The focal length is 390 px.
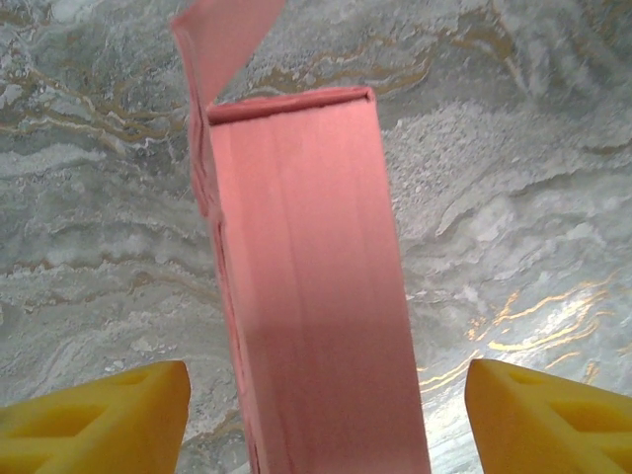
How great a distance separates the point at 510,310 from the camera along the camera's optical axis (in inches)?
7.42

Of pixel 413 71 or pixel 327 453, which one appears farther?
pixel 413 71

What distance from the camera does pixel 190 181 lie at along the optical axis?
0.632ft

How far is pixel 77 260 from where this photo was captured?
0.20 m

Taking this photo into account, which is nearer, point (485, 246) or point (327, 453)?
point (327, 453)

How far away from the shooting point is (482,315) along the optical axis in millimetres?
189

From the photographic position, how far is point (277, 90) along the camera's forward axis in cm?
18.9

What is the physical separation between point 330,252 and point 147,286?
0.15m

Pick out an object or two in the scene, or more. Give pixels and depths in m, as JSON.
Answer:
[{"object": "box", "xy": [306, 286], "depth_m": 0.081}]

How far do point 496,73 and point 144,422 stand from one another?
0.20 meters

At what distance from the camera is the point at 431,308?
0.19 metres

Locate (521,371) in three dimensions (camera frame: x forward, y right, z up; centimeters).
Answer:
(8.1, 4.2, -2.8)

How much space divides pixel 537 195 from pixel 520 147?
24 millimetres

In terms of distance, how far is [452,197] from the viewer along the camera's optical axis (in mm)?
187

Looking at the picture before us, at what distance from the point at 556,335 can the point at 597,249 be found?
0.05 m

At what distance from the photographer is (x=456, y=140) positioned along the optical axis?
186mm

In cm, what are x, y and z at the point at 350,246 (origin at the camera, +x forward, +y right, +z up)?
(8.1, 0.6, -0.2)
